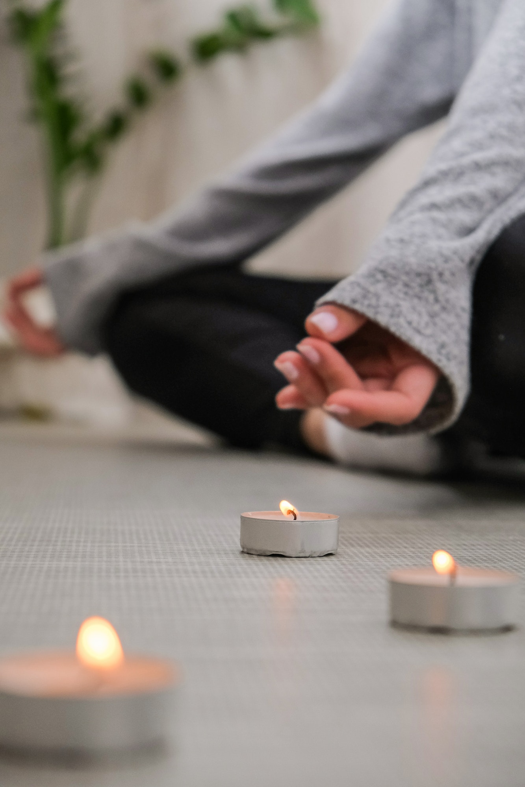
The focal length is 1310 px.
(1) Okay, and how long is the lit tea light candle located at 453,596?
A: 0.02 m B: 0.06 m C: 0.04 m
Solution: C
